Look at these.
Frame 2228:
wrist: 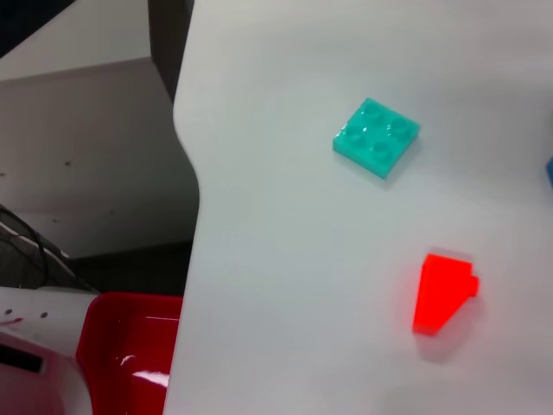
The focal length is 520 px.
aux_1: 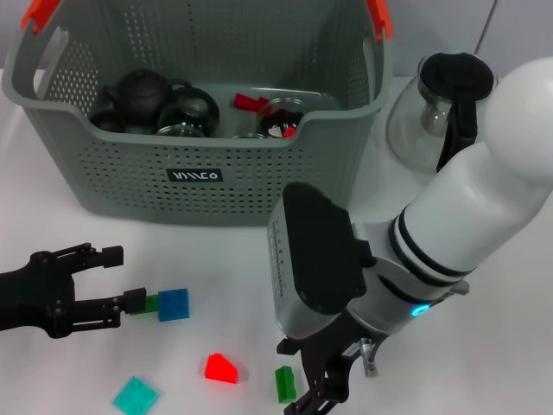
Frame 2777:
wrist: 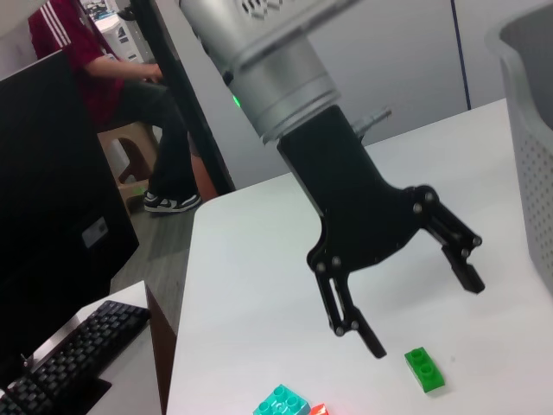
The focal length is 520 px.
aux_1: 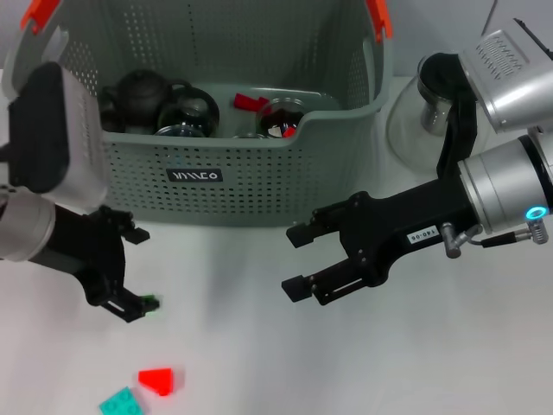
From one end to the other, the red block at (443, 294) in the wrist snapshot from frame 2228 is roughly 1.2 inches.
